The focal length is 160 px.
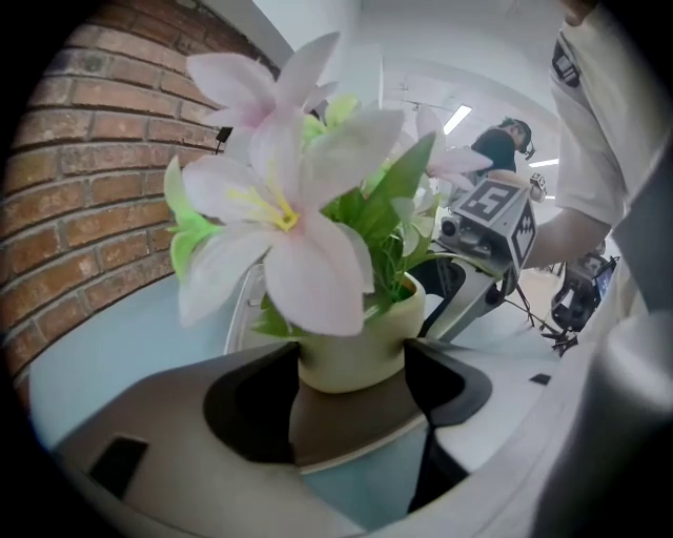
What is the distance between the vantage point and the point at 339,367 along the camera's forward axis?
3.60 inches

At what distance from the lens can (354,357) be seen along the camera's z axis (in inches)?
3.56

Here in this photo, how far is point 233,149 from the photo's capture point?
237mm

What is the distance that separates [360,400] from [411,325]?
0.07 m

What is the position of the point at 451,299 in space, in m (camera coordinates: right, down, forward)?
(0.092, 0.030, 0.119)

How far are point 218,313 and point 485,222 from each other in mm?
342

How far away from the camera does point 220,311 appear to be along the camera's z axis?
19.0 centimetres

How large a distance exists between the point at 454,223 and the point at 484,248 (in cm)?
4.2

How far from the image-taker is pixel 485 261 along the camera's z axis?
12.6 cm

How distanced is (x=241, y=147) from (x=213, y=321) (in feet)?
1.03

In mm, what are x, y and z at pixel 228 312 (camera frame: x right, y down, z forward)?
(-163, 67, 189)

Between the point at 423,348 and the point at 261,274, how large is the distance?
11.94 inches

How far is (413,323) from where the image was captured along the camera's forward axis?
9.5cm

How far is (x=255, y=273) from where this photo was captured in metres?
0.29

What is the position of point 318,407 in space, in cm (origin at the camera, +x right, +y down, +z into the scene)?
(-2.0, 10.8, 9.6)

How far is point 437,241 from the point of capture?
183 mm

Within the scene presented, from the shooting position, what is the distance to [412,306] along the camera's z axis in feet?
0.31
